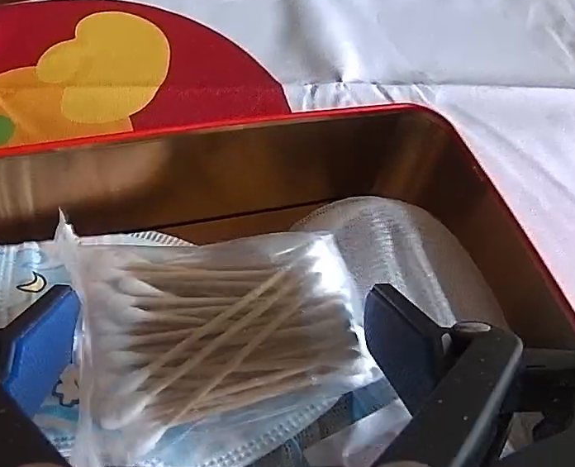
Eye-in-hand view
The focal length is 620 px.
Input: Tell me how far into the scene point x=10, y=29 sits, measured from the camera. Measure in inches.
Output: Its depth is about 11.6 in.
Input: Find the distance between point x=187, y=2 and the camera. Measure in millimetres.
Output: Looks like 335 mm.
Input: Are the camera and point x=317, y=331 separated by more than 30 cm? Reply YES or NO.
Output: NO.
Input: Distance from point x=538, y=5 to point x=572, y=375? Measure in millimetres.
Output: approx 393 mm
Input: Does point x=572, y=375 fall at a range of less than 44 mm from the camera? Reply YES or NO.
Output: NO.
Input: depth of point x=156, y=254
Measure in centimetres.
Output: I'd say 15.8 cm.
